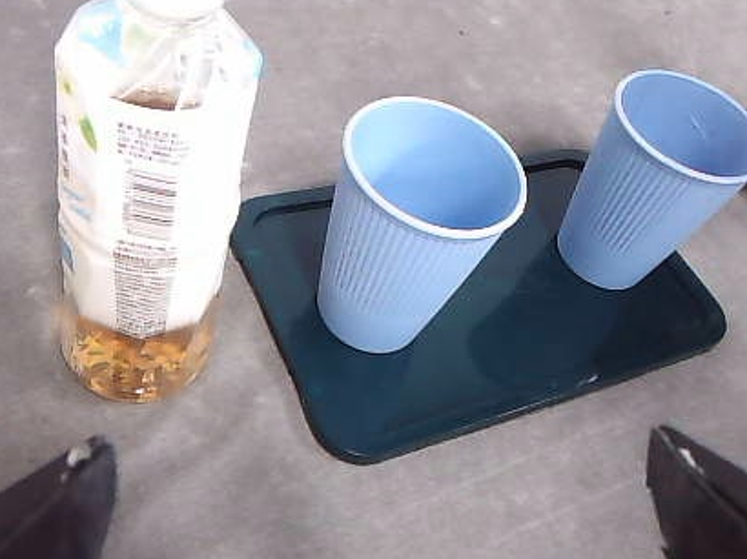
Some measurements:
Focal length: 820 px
- I need the length of the blue cup at (647, 184). Reply in plain English.
- A ruler laid along the blue cup at (647, 184) would read about 12.2 centimeters.
- Can you estimate how wide the blue cup at (647, 184) actually is? Reply in plain English.
- To grasp the blue cup at (647, 184), the gripper must open about 7.4 centimeters.
- How far away from the viewer does the tray at (529, 337) sit? Reply in plain English.
- The tray at (529, 337) sits 44.7 centimeters from the camera.
